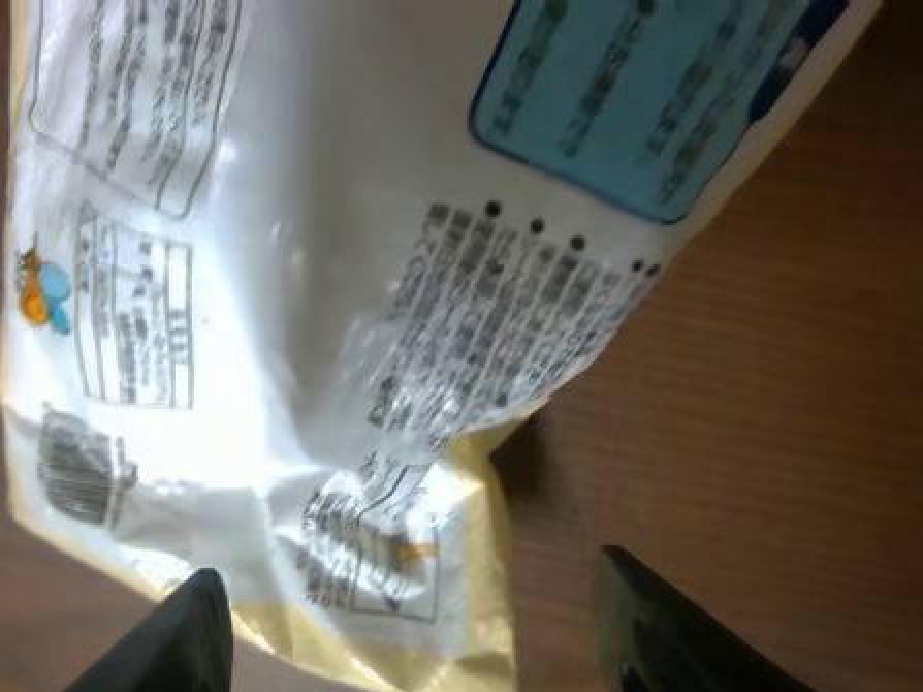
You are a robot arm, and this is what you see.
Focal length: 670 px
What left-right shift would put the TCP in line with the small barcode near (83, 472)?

Left 6.3 cm

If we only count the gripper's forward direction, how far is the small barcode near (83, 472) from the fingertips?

4.4 cm

